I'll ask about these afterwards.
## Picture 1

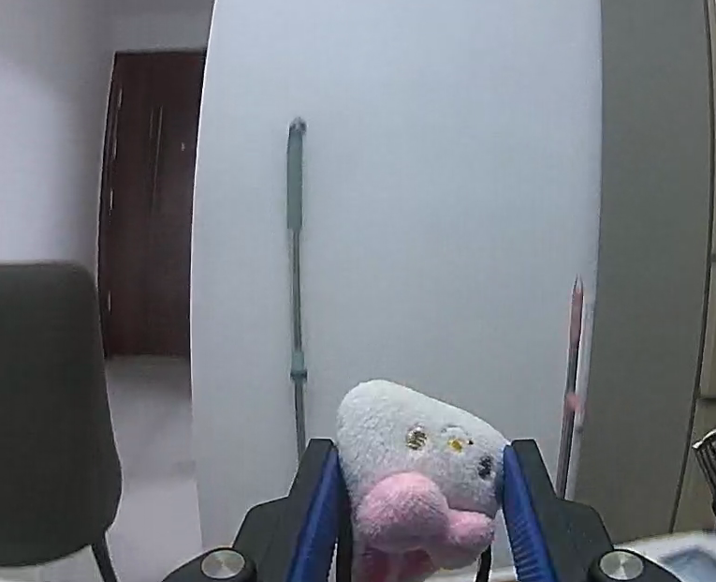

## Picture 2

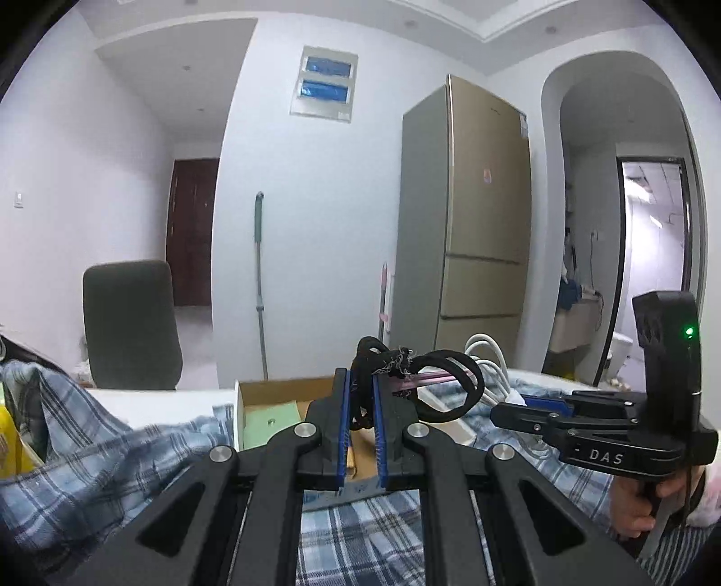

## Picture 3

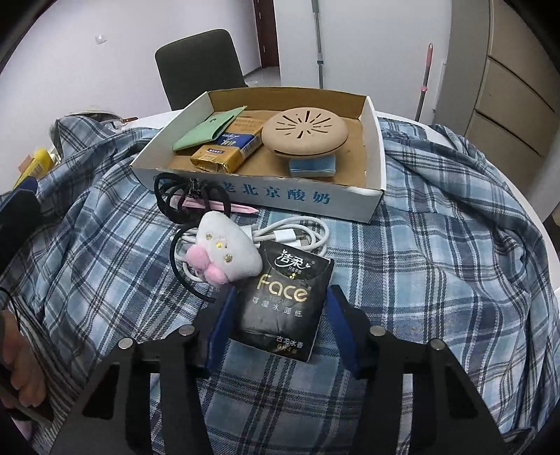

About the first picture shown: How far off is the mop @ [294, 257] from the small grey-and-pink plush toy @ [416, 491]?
Approx. 1.17 meters
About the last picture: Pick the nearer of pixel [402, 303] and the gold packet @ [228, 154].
Pixel [402, 303]
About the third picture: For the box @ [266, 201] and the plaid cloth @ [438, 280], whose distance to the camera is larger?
The box
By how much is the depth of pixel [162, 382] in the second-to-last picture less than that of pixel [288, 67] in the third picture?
0.14 meters
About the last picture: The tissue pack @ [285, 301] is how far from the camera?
Approx. 0.11 meters
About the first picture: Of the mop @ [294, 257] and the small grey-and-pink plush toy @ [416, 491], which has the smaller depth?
The small grey-and-pink plush toy
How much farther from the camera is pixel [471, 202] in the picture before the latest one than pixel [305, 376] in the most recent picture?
0.90 meters
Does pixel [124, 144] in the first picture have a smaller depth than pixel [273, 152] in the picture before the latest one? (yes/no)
No
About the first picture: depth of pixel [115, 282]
Approx. 3.82 meters
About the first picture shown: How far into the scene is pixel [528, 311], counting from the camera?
Approx. 1.34 meters
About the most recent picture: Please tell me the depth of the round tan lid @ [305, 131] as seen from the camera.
Approx. 0.18 meters
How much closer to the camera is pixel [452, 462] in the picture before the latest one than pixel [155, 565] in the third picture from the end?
1.50 meters
